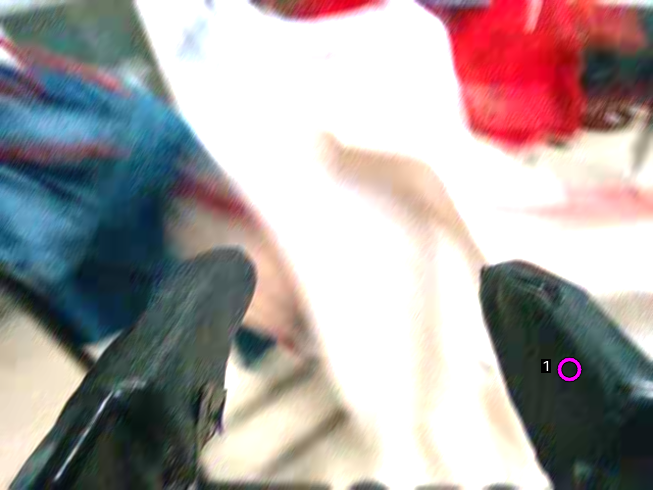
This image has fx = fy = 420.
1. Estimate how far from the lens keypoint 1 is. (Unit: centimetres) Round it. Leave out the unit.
7
